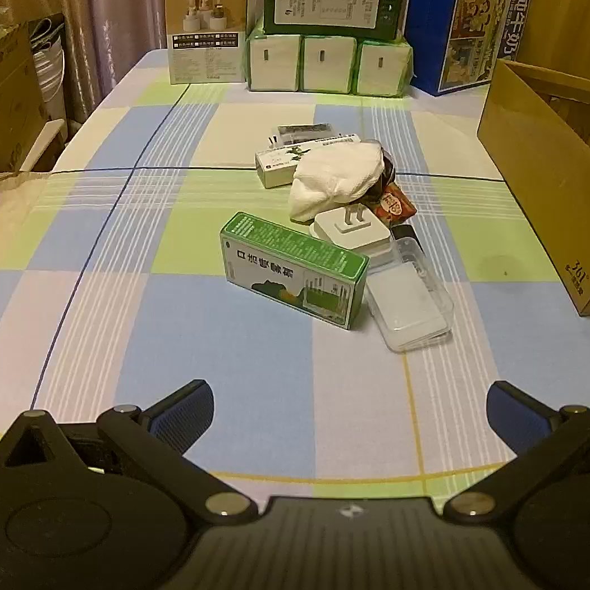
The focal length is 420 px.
(1) In the real world, how wide is the white cloth located at (335, 175) in m? Tell me briefly.
Solution: My estimate is 0.099 metres.
(2) Estimate depth: the white cloth located at (335, 175). [m] Tell me briefly.
Solution: 0.392 metres.
